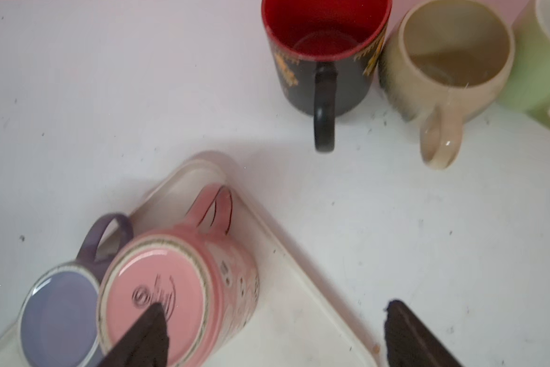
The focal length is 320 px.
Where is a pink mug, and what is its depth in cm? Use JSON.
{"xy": [181, 267], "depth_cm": 20.0}
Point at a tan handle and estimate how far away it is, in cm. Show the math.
Position in the image: (444, 124)
Endpoints: (438, 169), (443, 103)
Apparent size = sqrt((443 - 438)**2 + (169 - 103)**2) = 66 px
Physical size ~ 5.0 cm
Depth = focal length * physical size / apparent size = 320 * 5.0 / 66 = 24.2 cm
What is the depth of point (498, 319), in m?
0.262
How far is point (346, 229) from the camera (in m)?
0.303
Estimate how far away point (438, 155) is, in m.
0.247
